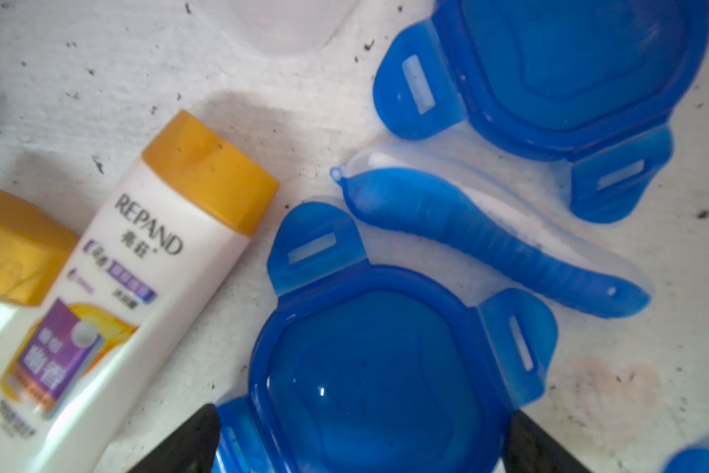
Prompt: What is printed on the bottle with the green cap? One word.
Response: Orange-capped

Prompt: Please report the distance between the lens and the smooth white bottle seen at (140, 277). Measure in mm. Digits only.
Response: 78

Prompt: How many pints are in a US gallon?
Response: Eight pints

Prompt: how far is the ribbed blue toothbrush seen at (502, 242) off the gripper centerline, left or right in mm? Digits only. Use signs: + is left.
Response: -47

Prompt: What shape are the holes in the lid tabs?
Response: The holes are narrow, roughly rectangular slots.

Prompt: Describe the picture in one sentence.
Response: Blue plastic lids with slotted tabs, a ribbed blue item in clear wrapping and white bottles with orange caps lie on a speckled white surface.

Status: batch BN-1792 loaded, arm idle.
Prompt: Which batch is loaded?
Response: Batch BN-1792

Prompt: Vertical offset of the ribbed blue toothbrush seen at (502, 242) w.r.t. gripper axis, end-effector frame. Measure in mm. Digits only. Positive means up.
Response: 51

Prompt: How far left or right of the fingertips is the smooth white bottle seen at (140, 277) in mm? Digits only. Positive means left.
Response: 62

